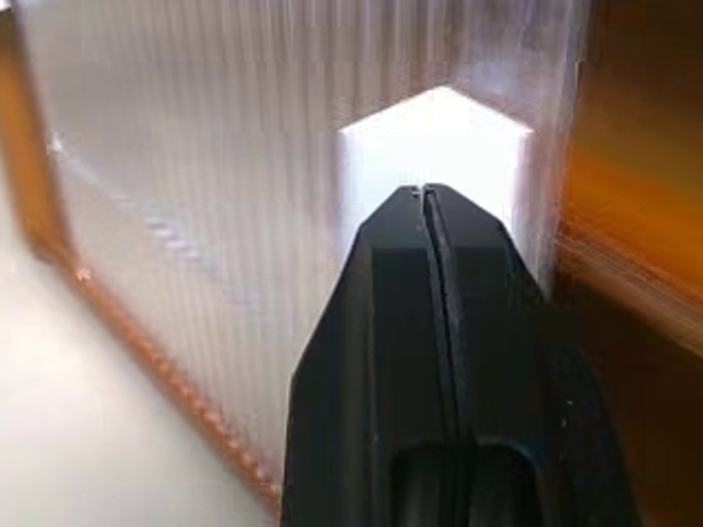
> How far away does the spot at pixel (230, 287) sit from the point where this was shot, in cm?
20.7
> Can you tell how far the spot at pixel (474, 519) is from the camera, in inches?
2.9
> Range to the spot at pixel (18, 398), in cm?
30.8
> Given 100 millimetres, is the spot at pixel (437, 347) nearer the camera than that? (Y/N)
Y
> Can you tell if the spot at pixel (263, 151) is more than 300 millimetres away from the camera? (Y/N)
N
